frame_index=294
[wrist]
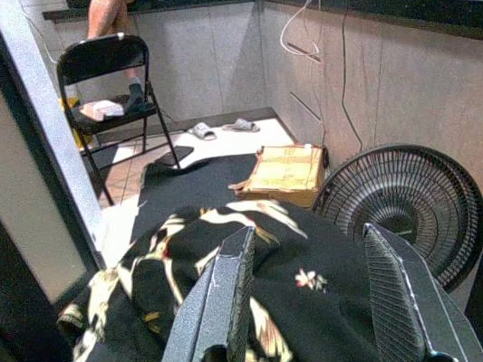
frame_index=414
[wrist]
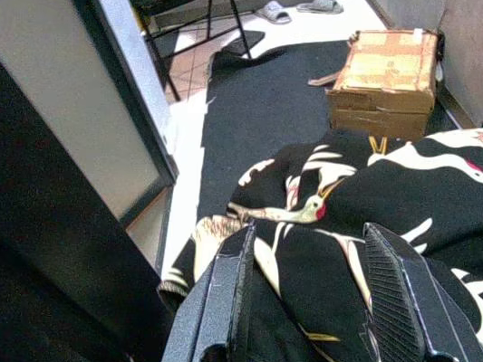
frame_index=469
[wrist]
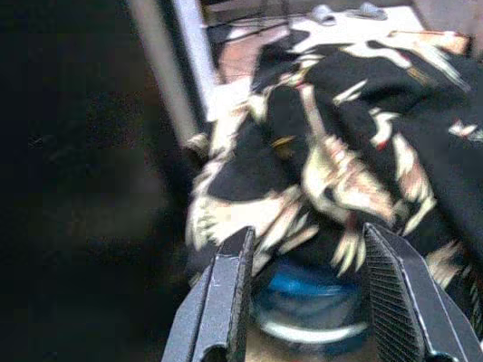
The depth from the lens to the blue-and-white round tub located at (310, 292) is 342 mm.
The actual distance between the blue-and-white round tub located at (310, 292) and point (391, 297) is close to 272 mm.
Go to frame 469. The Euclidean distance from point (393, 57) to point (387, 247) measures 336 mm.
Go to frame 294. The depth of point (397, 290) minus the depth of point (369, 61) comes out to -980 mm.
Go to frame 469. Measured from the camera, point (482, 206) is 270 mm away.
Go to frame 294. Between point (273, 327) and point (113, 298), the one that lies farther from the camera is point (113, 298).
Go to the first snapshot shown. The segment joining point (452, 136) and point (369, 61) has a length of 399 mm.
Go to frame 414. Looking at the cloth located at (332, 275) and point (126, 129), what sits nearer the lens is the cloth located at (332, 275).
